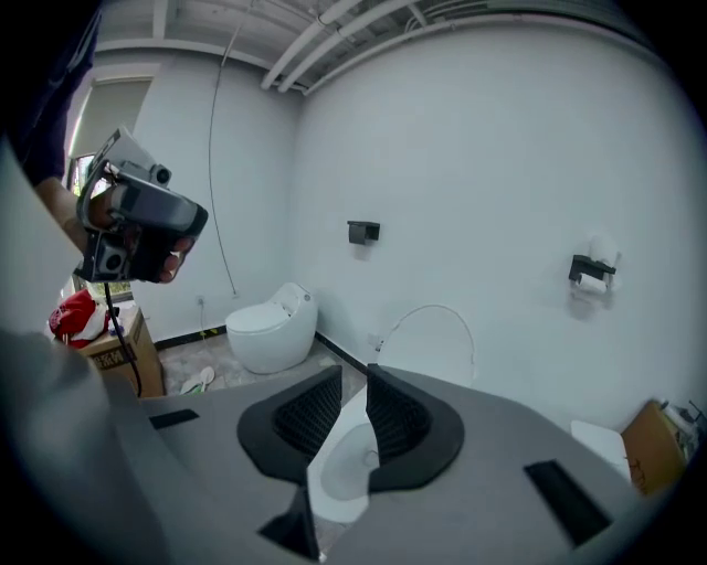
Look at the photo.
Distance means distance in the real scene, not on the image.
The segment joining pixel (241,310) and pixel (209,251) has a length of 666 millimetres.
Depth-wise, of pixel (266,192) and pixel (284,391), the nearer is pixel (284,391).
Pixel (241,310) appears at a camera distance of 1062 millimetres.
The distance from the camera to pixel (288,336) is 1039 millimetres.
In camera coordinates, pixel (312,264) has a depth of 1439 millimetres.
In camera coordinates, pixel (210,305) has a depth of 1269 millimetres.
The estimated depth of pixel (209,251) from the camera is 1173 millimetres.
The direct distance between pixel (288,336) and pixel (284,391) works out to 1098 millimetres.
